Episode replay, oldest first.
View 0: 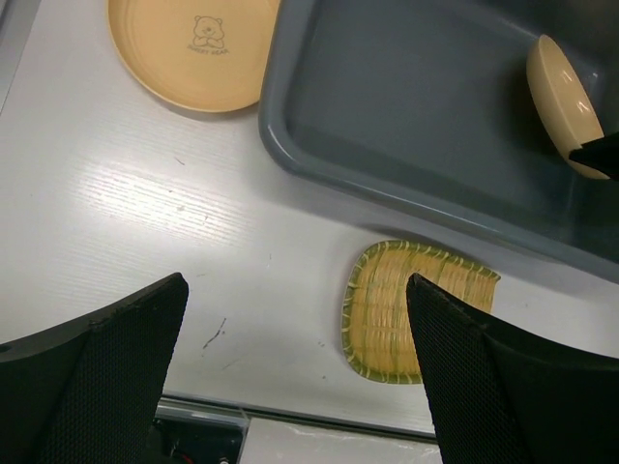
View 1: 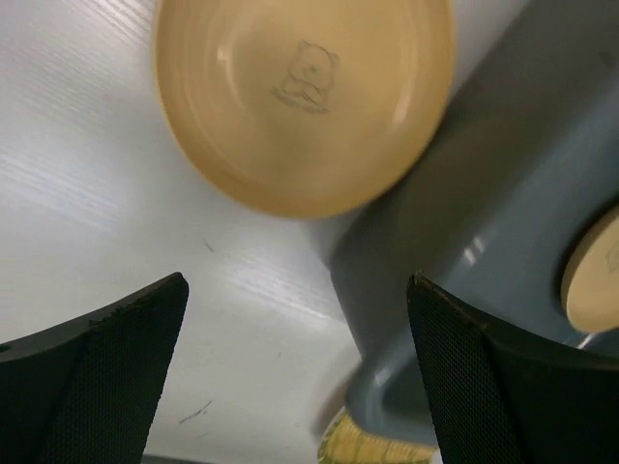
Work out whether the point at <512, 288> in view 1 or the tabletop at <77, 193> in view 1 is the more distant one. the point at <512, 288> in view 1
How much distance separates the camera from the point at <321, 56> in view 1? 25.8 cm
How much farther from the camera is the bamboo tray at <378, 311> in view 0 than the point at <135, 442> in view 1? 36.2 cm
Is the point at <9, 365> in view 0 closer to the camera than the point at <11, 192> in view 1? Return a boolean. true
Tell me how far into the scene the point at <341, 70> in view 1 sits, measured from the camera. 26.7 cm
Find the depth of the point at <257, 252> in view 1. 31.9 cm
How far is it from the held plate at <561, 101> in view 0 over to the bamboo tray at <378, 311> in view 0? 34.2 cm
